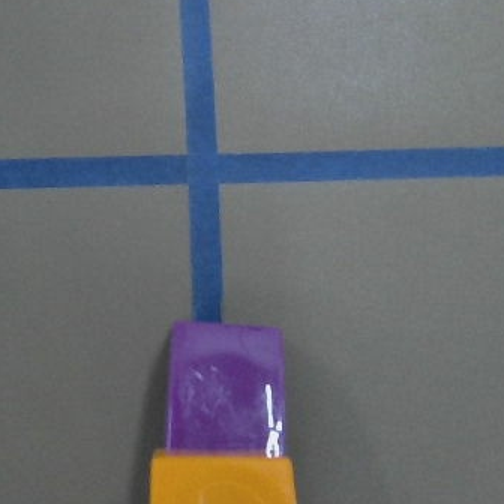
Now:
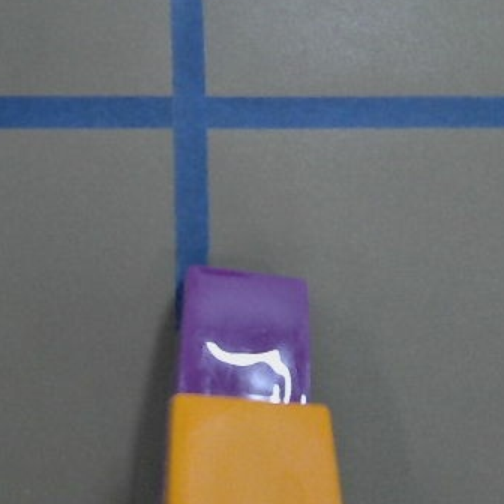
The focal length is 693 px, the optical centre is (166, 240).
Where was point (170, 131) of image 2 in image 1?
[185, 187]
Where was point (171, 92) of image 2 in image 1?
[185, 151]
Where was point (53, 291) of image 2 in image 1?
[80, 337]
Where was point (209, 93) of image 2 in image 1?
[220, 151]
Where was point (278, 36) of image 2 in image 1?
[283, 96]
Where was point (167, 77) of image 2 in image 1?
[181, 137]
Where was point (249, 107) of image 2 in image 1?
[257, 163]
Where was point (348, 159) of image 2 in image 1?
[350, 210]
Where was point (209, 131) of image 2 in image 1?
[221, 186]
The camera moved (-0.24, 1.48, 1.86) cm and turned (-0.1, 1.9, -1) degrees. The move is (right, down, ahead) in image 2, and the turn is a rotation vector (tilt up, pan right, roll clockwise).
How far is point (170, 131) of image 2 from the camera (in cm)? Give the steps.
Same point in image 1: (185, 187)
Lens distortion: small
With the camera's turn undone = (185, 187) rotated by (0.1, -1.9, 1) degrees = (163, 186)
Parallax in y = 186 − 131 = 55 px
Pixels from centre = 186 − 240 = -54 px
Depth = (focal length × move down − pixels from centre × move ahead) / parallax = (693 × 1.48 − (-54) × 1.86) / 55 = (1025.64 − (-100.44)) / 55 = 1126.08 / 55 = 20.5 cm
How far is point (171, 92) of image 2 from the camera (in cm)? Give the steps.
Same point in image 1: (185, 151)
Lens distortion: small
With the camera's turn undone = (185, 151) rotated by (0.1, -1.9, 1) degrees = (164, 150)
Parallax in y = 150 − 92 = 58 px
Pixels from centre = 150 − 240 = -90 px
Depth = (focal length × move down − pixels from centre × move ahead) / parallax = (693 × 1.48 − (-90) × 1.86) / 58 = (1025.64 − (-167.4)) / 58 = 1193.04 / 58 = 20.6 cm
